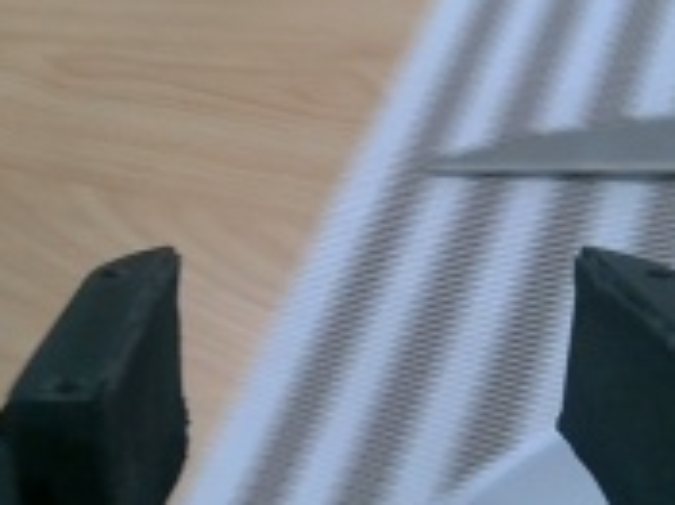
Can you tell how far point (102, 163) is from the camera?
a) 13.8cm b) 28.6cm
b
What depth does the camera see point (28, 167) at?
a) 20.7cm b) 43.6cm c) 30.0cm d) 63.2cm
c
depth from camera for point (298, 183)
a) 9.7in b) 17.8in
a
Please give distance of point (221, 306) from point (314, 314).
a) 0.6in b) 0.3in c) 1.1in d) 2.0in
c
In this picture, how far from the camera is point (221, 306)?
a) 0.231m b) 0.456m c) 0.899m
a
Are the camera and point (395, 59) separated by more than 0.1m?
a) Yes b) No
a
